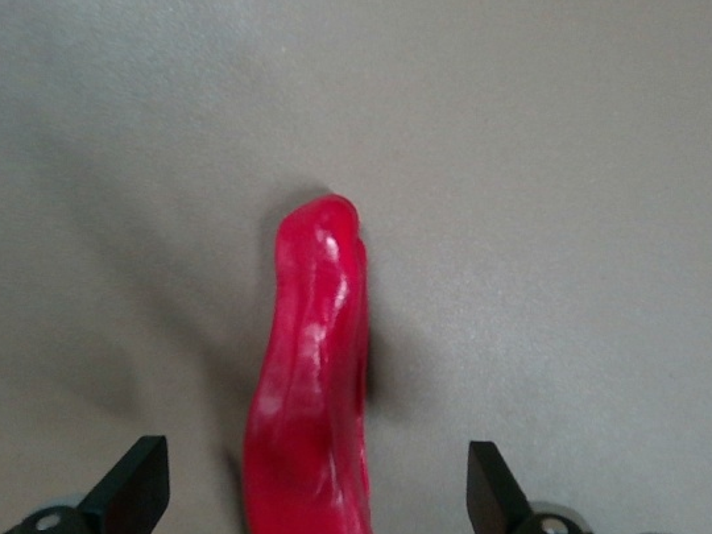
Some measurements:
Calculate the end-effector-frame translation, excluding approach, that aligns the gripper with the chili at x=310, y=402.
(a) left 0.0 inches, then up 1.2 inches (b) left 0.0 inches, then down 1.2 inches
a
